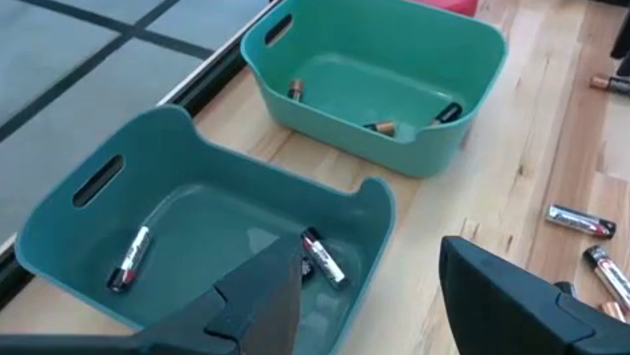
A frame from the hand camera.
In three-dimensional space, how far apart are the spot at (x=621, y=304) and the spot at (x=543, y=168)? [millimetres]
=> about 128 mm
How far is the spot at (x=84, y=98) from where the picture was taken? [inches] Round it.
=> about 69 in
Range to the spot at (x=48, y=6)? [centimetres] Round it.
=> about 222 cm
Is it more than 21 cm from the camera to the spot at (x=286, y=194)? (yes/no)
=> yes
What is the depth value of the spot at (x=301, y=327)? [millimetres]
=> about 291 mm
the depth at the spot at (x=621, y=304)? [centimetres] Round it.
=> about 29 cm
